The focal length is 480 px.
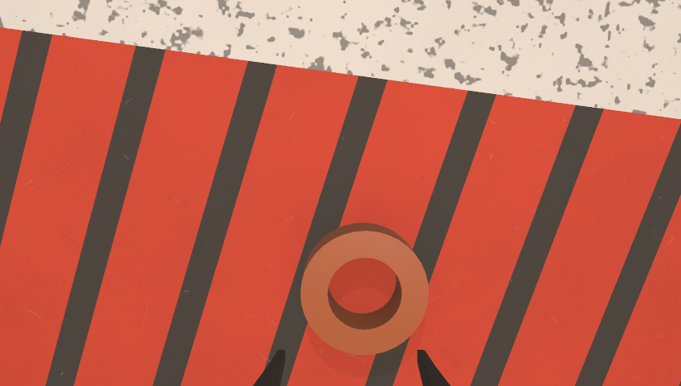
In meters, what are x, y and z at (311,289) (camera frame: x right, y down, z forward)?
(-0.013, 0.041, 0.208)

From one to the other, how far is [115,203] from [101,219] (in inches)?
0.40

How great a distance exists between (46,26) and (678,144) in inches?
11.30

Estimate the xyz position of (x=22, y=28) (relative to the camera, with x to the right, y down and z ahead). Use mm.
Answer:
(-139, -72, 211)

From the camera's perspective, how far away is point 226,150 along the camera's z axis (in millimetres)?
219

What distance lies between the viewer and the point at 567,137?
8.67 inches

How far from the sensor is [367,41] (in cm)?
21.4

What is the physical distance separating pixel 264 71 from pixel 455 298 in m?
0.137

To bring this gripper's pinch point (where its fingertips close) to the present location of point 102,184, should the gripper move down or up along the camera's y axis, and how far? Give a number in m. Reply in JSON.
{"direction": "up", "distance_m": 0.053}

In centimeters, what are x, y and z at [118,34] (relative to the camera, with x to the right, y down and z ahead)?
(-9.7, -6.9, 21.2)

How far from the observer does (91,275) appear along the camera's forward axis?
0.225 m

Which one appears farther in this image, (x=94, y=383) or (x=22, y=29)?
(x=94, y=383)

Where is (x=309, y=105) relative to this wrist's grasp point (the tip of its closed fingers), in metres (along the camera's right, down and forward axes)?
(-0.017, -0.088, 0.070)

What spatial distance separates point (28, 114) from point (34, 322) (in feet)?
0.318

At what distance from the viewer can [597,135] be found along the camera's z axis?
220mm

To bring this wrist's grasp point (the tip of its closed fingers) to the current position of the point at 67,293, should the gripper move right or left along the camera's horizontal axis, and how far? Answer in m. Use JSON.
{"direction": "left", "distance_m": 0.131}

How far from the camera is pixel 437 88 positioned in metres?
0.217

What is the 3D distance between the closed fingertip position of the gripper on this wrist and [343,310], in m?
0.079

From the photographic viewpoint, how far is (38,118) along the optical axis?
216mm

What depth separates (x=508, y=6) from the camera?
21.3 centimetres

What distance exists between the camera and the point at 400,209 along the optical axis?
0.223m

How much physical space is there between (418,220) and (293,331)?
0.260 ft

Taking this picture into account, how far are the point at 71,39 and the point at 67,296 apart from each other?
117 mm
